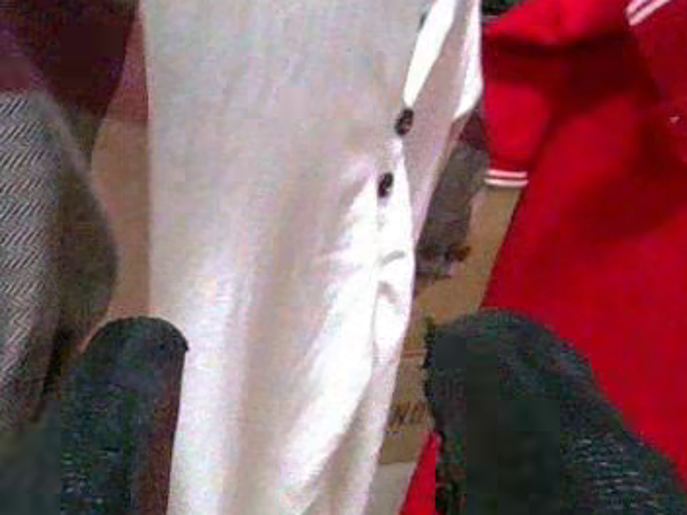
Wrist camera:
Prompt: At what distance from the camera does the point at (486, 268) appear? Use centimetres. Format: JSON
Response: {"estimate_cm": 53.4}

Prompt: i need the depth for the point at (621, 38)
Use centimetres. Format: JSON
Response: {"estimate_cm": 41.9}

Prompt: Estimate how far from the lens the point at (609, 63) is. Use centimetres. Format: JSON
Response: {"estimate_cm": 42.9}

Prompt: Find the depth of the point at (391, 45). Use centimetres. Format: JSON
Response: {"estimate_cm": 27.0}

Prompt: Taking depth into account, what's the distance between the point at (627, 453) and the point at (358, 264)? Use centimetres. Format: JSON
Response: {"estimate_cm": 23.5}

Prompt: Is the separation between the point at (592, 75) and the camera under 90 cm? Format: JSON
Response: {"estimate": true}

